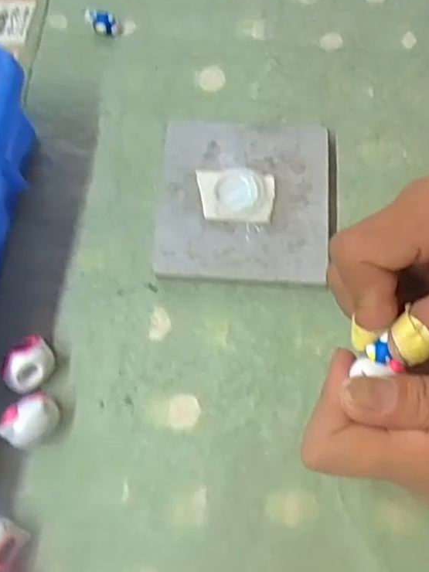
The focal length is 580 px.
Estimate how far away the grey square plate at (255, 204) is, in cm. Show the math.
Opposite edges: (155, 206), (335, 205)
True span ≈ 10.4 cm
Span in the image = √((335 − 155)² + (206 − 205)²) = 180 px
Distance = focal length × true span / span in the image = 580 × 10.4 / 180 = 33.5 cm
